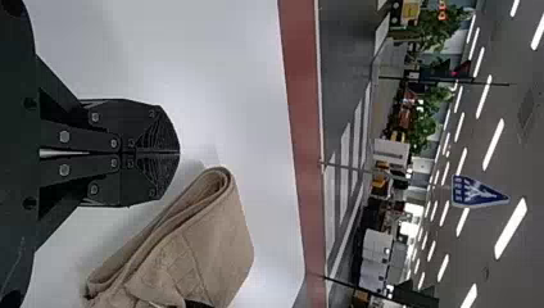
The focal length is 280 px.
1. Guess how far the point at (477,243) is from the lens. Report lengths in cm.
~565 centimeters.
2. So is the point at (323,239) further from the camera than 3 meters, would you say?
Yes.
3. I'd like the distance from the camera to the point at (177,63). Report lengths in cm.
~30 centimeters.
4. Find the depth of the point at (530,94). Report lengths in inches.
~180 inches.
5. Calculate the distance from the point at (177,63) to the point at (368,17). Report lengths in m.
~5.73 meters.
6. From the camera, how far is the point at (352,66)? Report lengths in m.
~4.62 meters.
